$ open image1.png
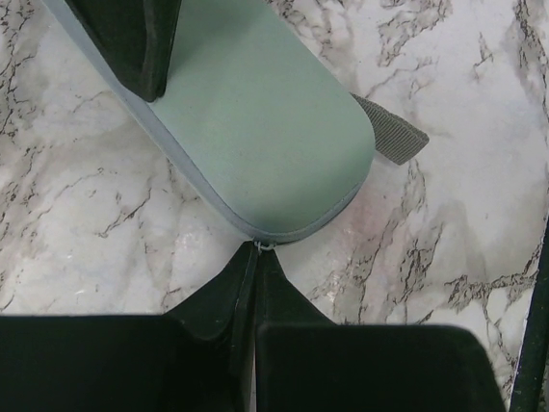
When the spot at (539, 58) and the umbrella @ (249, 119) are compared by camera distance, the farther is the spot at (539, 58).
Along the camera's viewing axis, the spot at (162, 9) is 0.09 metres out.
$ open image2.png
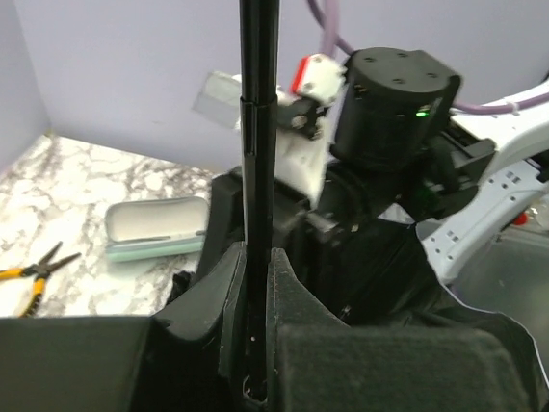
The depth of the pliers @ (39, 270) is 0.60 metres.
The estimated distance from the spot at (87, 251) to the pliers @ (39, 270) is 0.08 metres.
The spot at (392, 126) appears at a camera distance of 0.22 metres.
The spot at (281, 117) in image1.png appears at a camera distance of 0.13 metres.
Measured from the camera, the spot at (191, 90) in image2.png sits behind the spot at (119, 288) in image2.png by 0.15 metres.
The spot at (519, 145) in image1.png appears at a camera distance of 0.21 metres.
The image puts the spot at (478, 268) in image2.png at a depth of 0.78 metres.
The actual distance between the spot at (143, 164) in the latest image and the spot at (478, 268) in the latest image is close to 0.74 metres.
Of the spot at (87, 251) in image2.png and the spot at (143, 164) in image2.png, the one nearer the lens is the spot at (87, 251) in image2.png.
